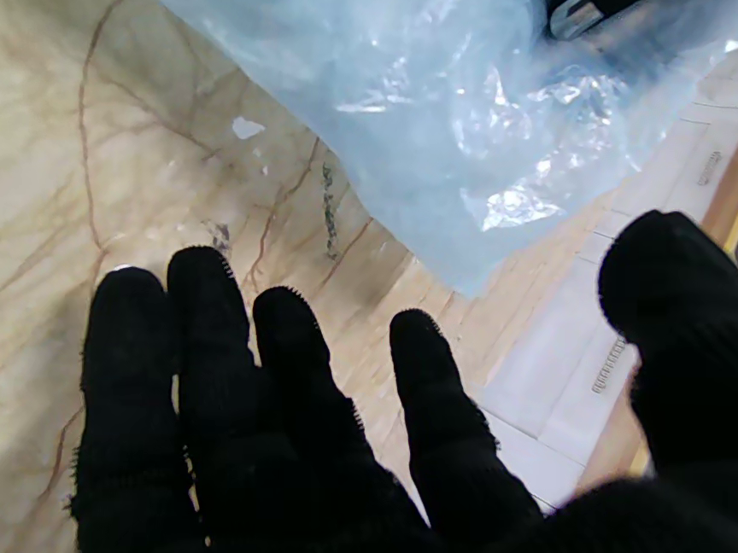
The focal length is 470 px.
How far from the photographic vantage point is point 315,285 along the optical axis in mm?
209

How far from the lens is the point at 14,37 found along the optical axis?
0.099 m

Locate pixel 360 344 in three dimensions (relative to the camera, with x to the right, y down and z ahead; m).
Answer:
(-0.005, 0.037, 0.258)

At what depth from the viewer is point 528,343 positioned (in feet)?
1.793

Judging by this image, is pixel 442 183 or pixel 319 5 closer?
pixel 319 5

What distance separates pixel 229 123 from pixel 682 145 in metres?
0.798

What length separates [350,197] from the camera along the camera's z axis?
204 millimetres

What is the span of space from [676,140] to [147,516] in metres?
0.875

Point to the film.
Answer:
(435, 80)

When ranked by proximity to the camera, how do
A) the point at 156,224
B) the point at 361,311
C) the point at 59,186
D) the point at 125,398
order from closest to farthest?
the point at 125,398, the point at 59,186, the point at 156,224, the point at 361,311

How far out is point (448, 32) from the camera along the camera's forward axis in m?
0.122

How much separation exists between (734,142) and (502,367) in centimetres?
52.0

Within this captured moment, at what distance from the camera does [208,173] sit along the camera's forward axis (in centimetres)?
14.7

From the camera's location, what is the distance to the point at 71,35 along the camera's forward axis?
107mm

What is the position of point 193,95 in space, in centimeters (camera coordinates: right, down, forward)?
(-5.1, -5.3, 13.4)

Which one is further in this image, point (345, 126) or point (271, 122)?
point (271, 122)

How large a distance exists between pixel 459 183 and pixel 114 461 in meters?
0.116

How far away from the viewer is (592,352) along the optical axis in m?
0.527
